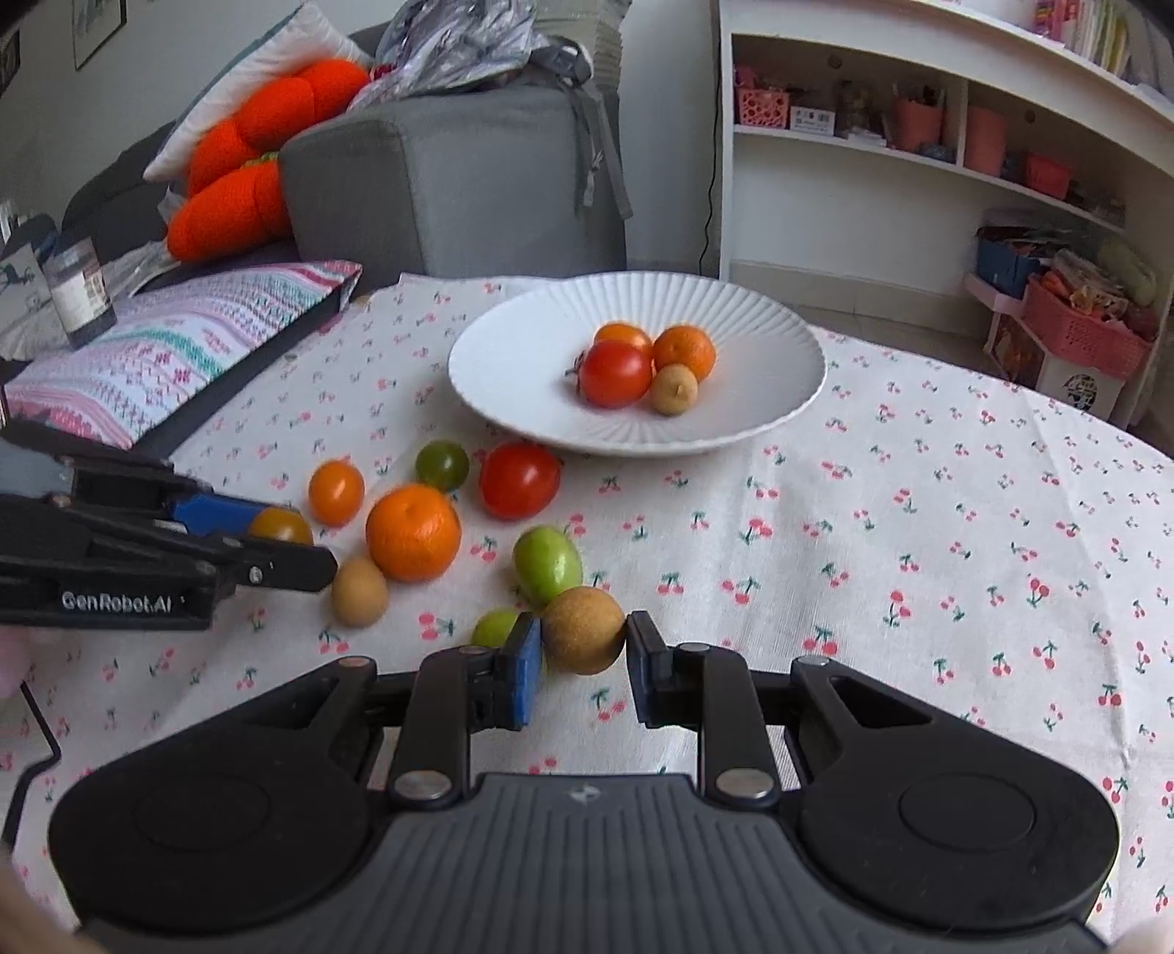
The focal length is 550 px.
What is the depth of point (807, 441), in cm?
28.5
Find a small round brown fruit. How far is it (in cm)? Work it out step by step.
Position in the image: (584, 637)
Edges: (579, 586), (590, 674)
Apparent size = √((590 − 579)² + (674 − 586)²) = 89 px
Actual size ≈ 2.3 cm
Depth = focal length × actual size ÷ apparent size = 550 × 2.3 ÷ 89 = 14.2 cm
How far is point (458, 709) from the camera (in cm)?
7.5
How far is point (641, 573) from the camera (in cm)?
22.4
